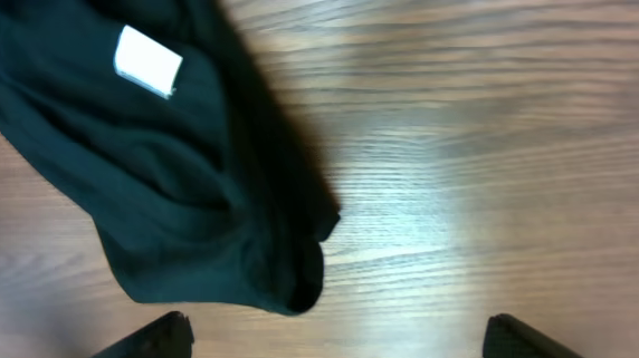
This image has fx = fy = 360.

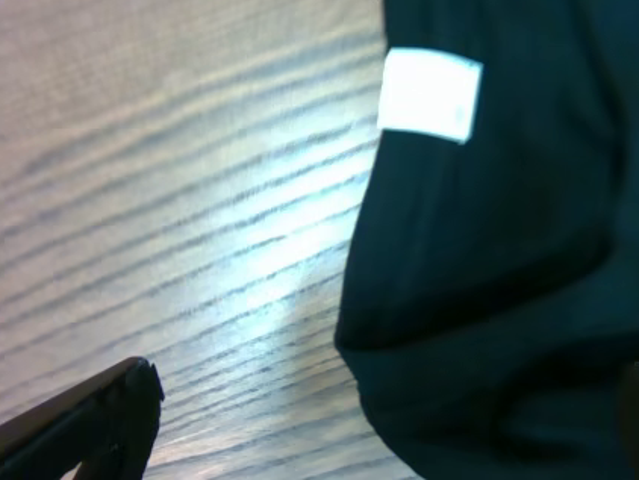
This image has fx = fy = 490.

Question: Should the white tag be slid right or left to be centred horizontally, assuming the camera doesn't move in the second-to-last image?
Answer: right

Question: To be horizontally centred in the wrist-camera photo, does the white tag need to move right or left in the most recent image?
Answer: left

